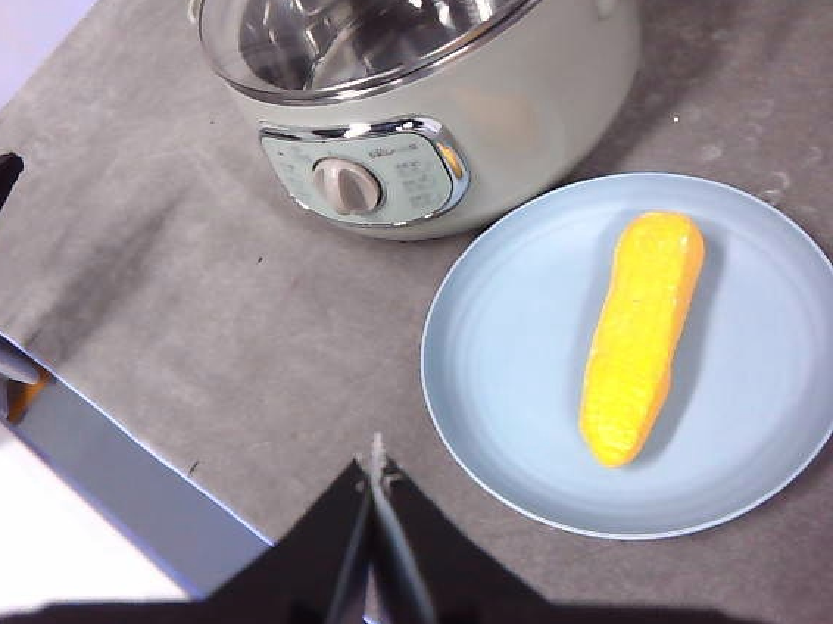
Input: What is the longest measurement of the corn?
Output: 5 in
